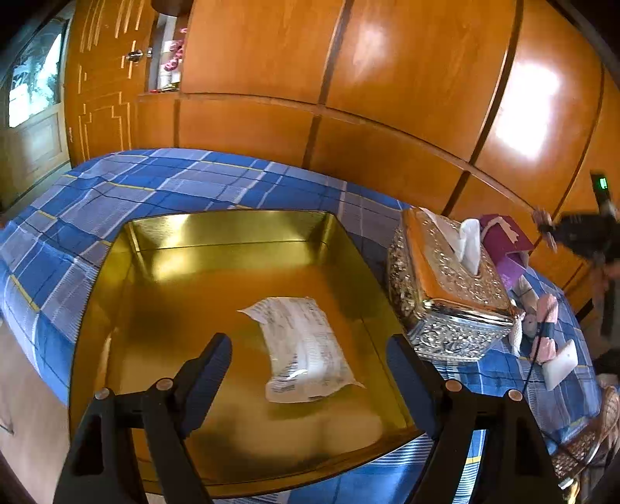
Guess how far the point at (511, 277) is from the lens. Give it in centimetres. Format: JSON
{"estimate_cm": 23.9}
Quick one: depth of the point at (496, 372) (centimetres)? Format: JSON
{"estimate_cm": 22.6}
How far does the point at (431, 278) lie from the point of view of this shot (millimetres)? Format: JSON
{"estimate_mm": 188}
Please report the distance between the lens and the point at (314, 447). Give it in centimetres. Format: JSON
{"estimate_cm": 15.7}
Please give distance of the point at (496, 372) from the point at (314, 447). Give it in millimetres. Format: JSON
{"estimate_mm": 266}
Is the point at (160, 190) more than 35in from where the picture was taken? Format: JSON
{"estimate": false}
